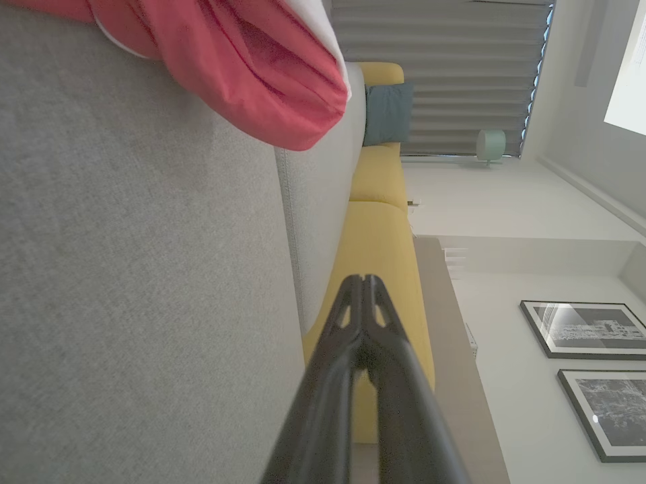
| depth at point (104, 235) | 15.9 cm |
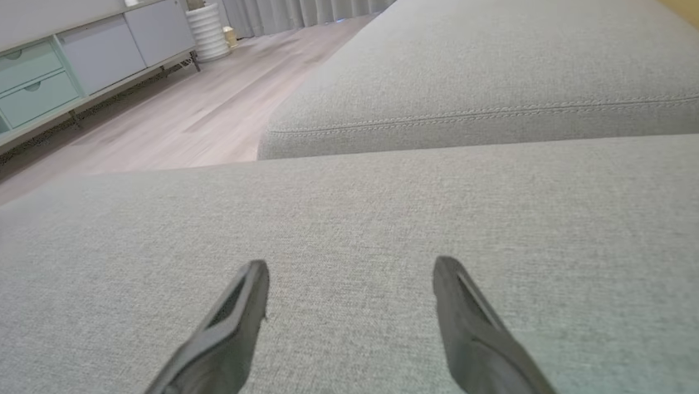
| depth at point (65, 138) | 223.2 cm |
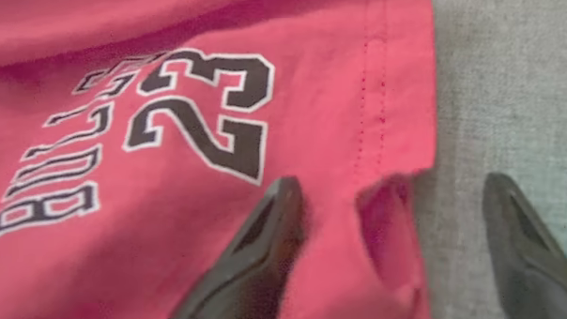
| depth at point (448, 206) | 9.7 cm |
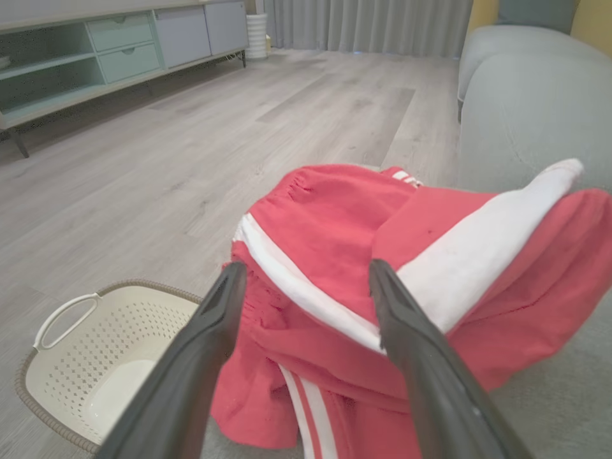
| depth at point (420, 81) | 230.1 cm |
